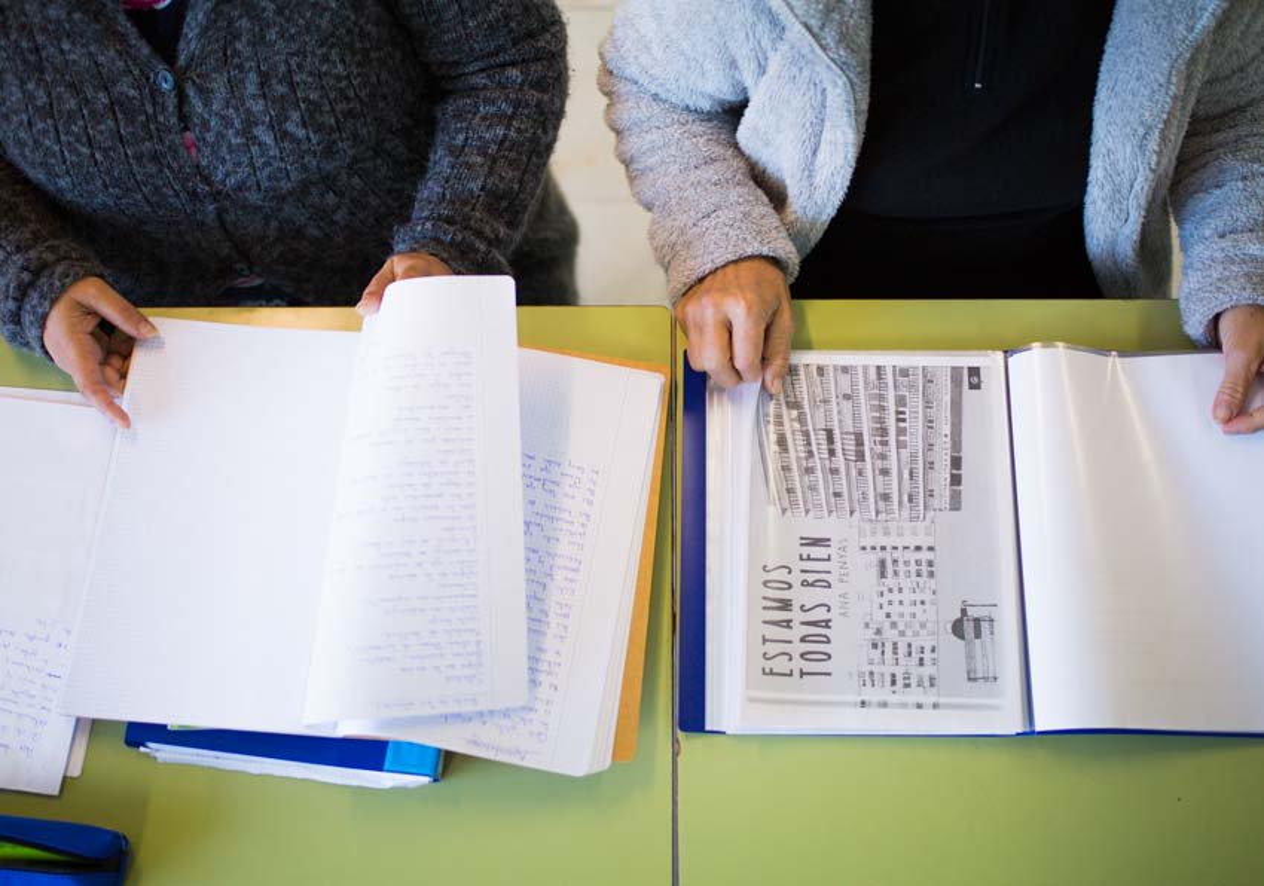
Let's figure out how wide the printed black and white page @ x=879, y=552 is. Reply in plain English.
roughly 209 millimetres
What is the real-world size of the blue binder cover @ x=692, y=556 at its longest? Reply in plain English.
around 276 millimetres
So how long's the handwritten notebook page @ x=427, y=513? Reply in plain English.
Probably 307 millimetres.
